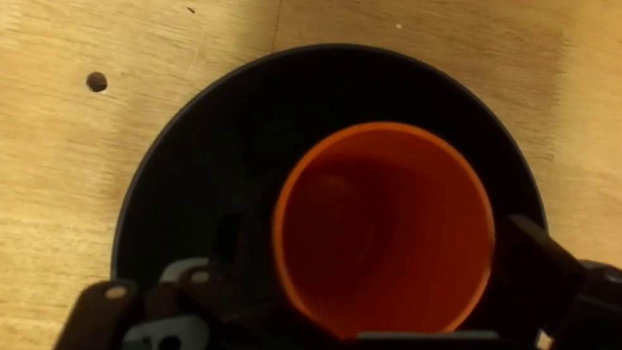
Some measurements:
Prompt: Give me the range from the camera to the point at (508, 81).
(A) 27.1 cm
(B) 39.4 cm
Response: A

Prompt: Has the black bowl at (193, 159) got more than 10 cm of space between it and the camera?
(A) Yes
(B) No
Response: A

Prompt: Which of the point at (38, 215) and the point at (554, 64) is at the greater distance from the camera?
(A) the point at (38, 215)
(B) the point at (554, 64)
Response: B

Prompt: What's the distance from my viewpoint to the point at (553, 146)?
(A) 42.9 cm
(B) 27.7 cm
(C) 17.9 cm
Response: B

Prompt: What is the depth value of the point at (169, 106)?
(A) 47.4 cm
(B) 22.7 cm
Response: B

Prompt: How far does the point at (134, 205) lie from the point of view of this shot?
(A) 56.8 cm
(B) 24.6 cm
(C) 16.2 cm
(D) 37.4 cm
Response: C

Prompt: How far apart are the point at (508, 81) and the black bowl at (193, 159) in real space, point to point?
(A) 18.6 cm
(B) 28.4 cm
Response: A

